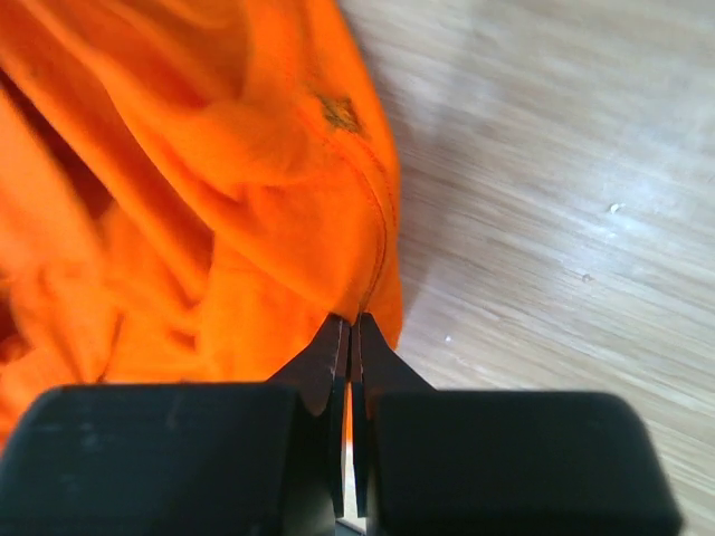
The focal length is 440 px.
Q: Which is at less depth: pixel (268,335) or pixel (564,77)?
A: It's pixel (564,77).
Q: Which is at less depth: pixel (346,82) or pixel (267,338)?
A: It's pixel (346,82).
Q: Which is at less depth: pixel (169,375) or pixel (317,28)?
A: It's pixel (317,28).
Q: Depth to pixel (594,63), please. (in meters)
A: Around 0.135 m.
Q: So how far is pixel (564,77) from pixel (317,28) in meters?
A: Roughly 0.083 m in a straight line.
